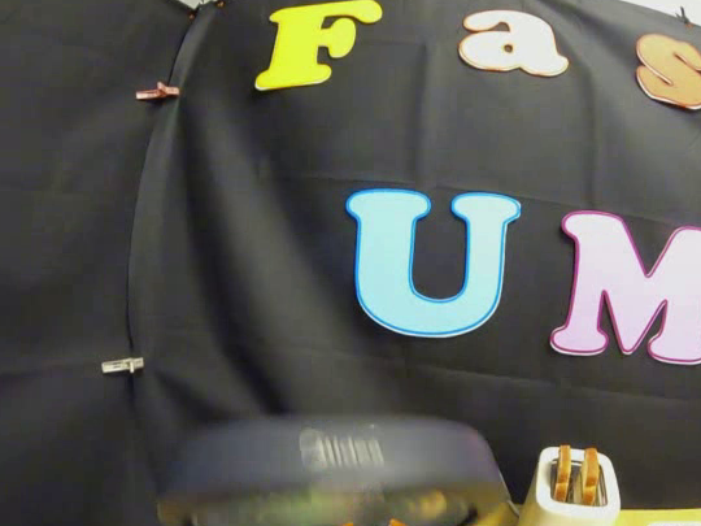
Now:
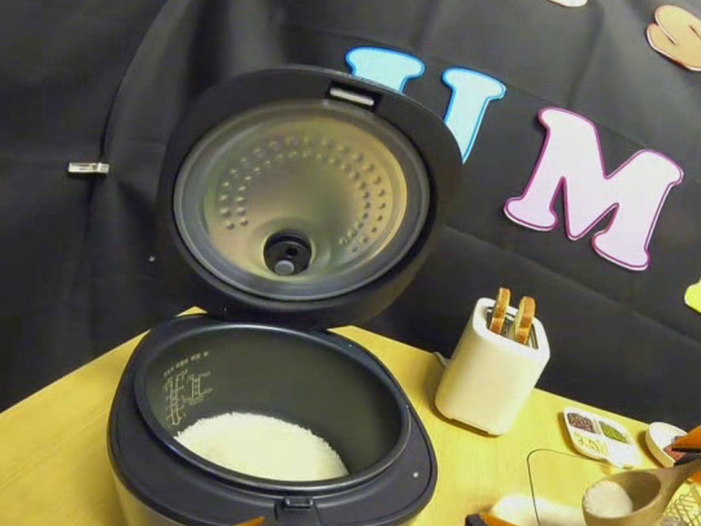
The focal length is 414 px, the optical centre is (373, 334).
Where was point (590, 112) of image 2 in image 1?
[613, 204]
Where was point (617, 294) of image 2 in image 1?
[683, 392]
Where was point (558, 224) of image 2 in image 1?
[610, 342]
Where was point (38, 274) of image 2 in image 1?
[98, 467]
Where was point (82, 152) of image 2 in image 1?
[111, 349]
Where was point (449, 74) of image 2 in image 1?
[458, 203]
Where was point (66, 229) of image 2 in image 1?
[117, 425]
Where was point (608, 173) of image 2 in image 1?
[648, 269]
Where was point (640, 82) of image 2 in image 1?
[654, 147]
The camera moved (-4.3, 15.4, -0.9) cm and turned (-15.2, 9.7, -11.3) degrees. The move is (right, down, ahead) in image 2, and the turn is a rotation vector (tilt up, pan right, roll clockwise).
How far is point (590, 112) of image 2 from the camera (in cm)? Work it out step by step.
In image 1: (613, 204)
Lens distortion: too large to triangulate
Depth by eye ≈ 65.4 cm
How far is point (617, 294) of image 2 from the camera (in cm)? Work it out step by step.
In image 1: (683, 392)
Lens distortion: too large to triangulate
Depth by eye ≈ 79.0 cm
